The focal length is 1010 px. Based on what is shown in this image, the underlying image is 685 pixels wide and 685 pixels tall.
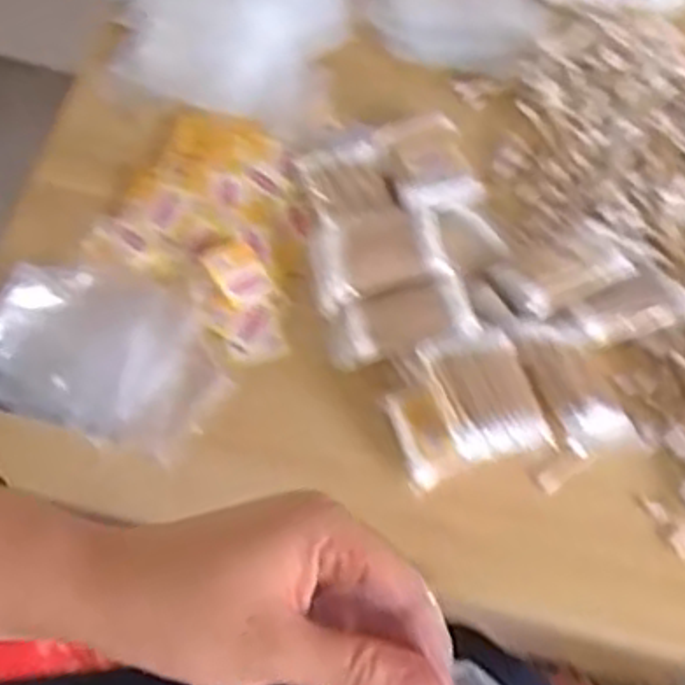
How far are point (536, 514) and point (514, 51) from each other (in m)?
0.35

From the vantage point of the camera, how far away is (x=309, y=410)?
627 mm

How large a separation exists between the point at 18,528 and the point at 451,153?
1.463 ft

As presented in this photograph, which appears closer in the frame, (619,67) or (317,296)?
(317,296)

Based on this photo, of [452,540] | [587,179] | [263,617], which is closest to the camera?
[263,617]

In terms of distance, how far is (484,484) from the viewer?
0.62 meters

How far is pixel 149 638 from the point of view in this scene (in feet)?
1.10

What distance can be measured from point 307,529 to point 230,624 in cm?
4.0

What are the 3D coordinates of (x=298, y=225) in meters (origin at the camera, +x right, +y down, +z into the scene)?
(-0.030, -0.081, 0.691)

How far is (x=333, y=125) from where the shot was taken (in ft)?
2.44

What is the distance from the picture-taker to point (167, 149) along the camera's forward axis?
2.317ft

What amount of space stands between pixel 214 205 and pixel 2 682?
33.0cm

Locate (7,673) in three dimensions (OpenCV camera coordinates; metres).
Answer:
(-0.180, 0.178, 0.538)

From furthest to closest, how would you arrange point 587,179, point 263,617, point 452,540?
1. point 587,179
2. point 452,540
3. point 263,617

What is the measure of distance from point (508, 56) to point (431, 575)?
0.40 meters

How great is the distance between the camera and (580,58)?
0.76 meters

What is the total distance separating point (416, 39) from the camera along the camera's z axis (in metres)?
0.77

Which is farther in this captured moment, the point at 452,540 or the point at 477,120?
the point at 477,120

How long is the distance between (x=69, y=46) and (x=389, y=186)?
1.14 metres

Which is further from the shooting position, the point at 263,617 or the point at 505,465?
the point at 505,465

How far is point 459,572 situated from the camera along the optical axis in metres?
0.60

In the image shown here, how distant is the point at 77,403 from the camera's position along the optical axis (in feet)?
1.98

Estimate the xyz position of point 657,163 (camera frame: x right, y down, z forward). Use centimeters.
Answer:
(21.1, -12.2, 70.9)
